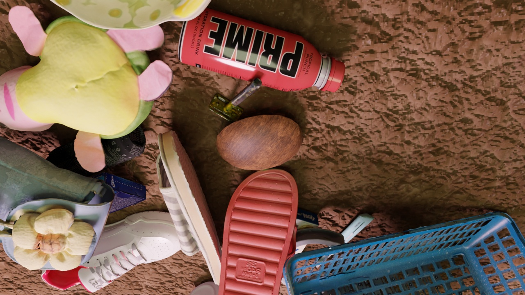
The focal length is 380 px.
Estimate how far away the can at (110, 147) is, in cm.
49.9
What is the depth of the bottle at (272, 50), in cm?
41.0
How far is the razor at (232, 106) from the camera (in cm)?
43.1
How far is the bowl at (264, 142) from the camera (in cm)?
48.3
